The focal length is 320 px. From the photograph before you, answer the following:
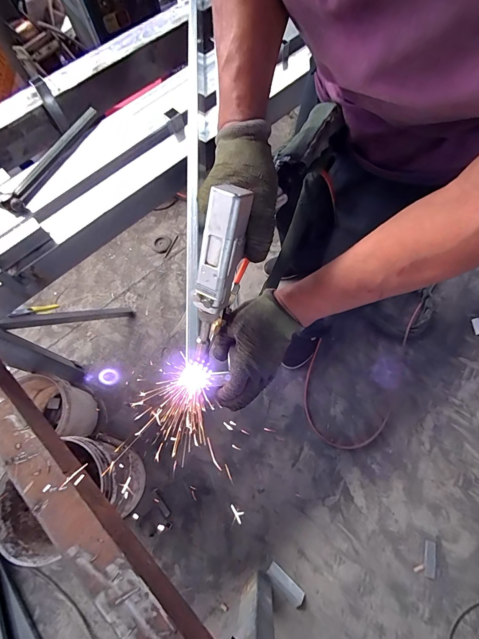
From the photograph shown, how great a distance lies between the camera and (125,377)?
1.325 metres

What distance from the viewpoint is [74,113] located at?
0.845 metres

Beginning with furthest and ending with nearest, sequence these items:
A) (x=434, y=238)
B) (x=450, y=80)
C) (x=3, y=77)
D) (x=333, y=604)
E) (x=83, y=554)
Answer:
(x=3, y=77)
(x=333, y=604)
(x=83, y=554)
(x=434, y=238)
(x=450, y=80)

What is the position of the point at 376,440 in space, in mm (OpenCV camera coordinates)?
(498, 438, 1162)

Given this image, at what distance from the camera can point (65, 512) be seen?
0.568 m

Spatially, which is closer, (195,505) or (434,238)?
(434,238)

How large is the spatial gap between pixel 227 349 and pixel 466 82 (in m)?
0.364

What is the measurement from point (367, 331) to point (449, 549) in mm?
756

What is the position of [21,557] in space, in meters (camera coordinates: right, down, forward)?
(-0.551, 0.601, 0.808)

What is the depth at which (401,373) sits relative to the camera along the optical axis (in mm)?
1242

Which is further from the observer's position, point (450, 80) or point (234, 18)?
point (234, 18)

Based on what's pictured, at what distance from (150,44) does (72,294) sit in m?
1.013

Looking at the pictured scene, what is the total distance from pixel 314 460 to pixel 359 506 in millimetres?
198

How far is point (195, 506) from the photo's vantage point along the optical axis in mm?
1125

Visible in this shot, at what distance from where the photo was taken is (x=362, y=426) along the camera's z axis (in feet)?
3.897

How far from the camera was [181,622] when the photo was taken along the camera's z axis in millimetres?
515

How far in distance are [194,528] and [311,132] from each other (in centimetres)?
120.5

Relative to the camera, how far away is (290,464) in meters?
1.162

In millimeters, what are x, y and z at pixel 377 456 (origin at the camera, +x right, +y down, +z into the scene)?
(493, 490, 1146)

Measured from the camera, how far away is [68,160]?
80.3cm

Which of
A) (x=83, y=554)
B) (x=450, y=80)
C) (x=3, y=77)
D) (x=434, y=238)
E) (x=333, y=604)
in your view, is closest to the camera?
(x=450, y=80)

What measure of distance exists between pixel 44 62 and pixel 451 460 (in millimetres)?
2438

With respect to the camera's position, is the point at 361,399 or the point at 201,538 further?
the point at 361,399
